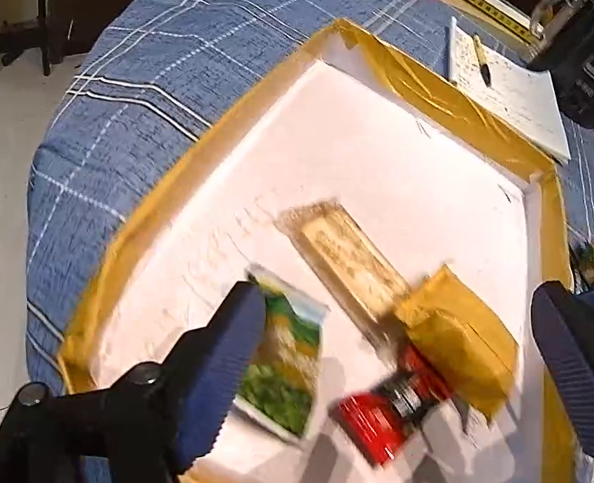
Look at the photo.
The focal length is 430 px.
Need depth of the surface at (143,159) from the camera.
Around 0.222 m.
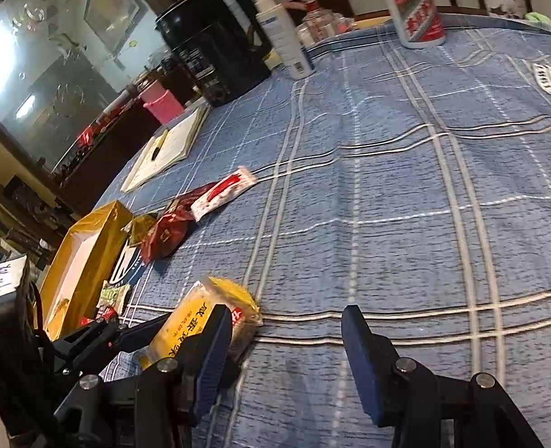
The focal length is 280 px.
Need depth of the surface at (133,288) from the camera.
Around 0.276 m.
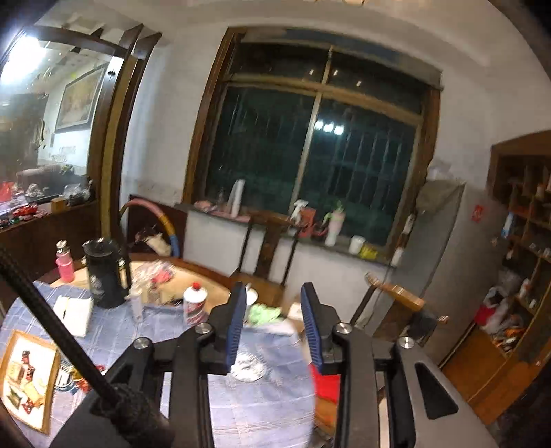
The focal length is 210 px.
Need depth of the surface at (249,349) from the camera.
Around 0.630 m.
